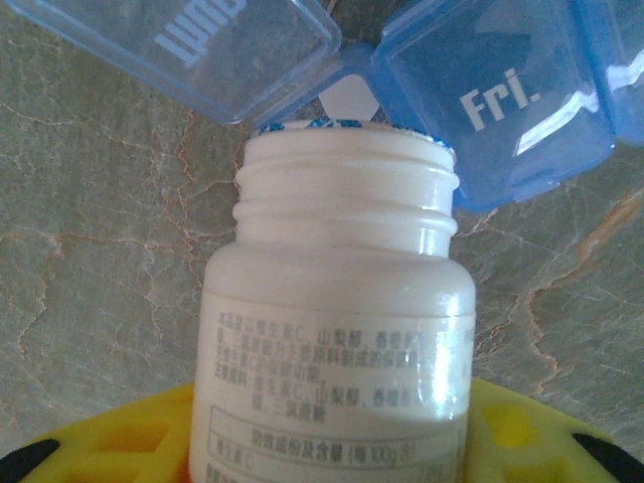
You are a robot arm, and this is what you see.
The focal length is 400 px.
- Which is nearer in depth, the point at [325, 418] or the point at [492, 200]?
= point at [325, 418]
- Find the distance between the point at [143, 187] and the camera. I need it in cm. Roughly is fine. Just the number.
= 12
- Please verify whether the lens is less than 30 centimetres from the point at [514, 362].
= Yes
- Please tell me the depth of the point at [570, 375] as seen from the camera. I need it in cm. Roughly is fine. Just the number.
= 14
